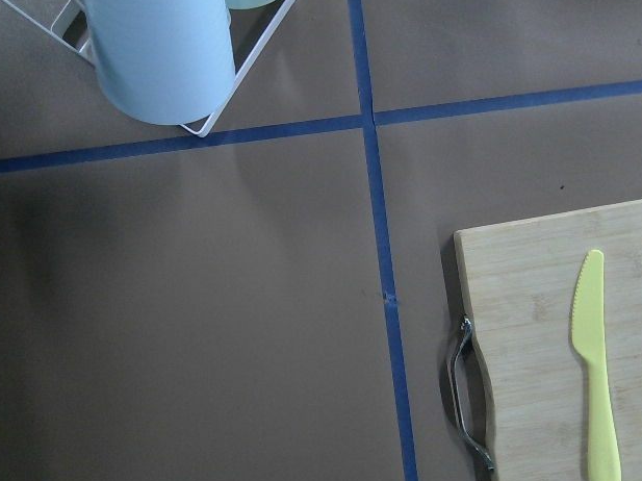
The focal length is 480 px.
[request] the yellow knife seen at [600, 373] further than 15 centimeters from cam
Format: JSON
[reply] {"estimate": true}
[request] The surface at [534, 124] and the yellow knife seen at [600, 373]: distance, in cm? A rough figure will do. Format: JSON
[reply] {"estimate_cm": 19}
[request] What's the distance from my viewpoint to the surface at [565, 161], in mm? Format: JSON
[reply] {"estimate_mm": 356}
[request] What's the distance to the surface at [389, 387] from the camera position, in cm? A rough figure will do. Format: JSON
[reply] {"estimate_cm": 36}
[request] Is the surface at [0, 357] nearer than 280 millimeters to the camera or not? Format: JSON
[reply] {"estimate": false}
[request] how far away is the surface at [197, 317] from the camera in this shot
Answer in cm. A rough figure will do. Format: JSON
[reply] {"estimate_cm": 36}
